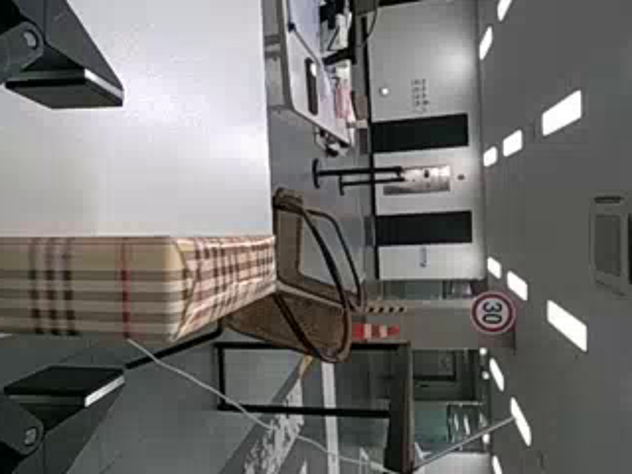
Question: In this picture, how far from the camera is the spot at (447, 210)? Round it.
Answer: ~961 cm

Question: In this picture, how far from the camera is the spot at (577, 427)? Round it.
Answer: ~464 cm

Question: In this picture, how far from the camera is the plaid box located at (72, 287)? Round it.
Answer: ~13 cm

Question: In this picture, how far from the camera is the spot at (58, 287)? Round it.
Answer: ~13 cm

